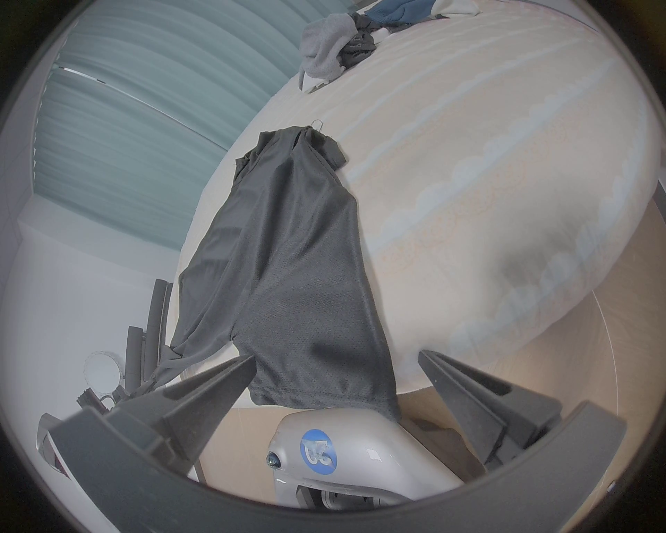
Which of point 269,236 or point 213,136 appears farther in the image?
point 213,136

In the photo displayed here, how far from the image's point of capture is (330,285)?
0.118 m

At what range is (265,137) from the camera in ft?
1.103

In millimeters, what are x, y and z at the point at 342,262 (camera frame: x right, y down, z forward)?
(7, -3, 123)

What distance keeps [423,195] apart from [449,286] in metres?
0.060

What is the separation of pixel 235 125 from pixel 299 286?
172.0cm

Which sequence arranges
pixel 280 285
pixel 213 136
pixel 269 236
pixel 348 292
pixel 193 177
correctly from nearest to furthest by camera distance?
pixel 348 292, pixel 280 285, pixel 269 236, pixel 213 136, pixel 193 177

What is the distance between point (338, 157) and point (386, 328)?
6.47 inches

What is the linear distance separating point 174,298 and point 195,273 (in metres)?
0.473

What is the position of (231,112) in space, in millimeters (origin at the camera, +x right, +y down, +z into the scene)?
(-800, -1225, 1028)

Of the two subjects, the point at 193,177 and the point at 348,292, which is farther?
the point at 193,177

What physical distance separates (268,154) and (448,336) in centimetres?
38.8

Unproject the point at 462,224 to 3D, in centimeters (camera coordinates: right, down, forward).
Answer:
(7.2, -2.3, 8.5)

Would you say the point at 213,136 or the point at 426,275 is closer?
the point at 426,275

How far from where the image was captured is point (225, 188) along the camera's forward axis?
49.1 cm

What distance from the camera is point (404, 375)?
0.307 ft

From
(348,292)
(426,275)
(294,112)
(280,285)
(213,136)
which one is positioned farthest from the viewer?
(213,136)

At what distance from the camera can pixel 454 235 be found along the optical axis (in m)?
0.086

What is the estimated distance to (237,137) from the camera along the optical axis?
1.219 metres

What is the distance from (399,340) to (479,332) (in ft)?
0.142

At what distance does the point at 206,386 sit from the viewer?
0.053m

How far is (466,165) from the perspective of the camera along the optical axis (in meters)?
0.088

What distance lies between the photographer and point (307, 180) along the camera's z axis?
0.559 feet
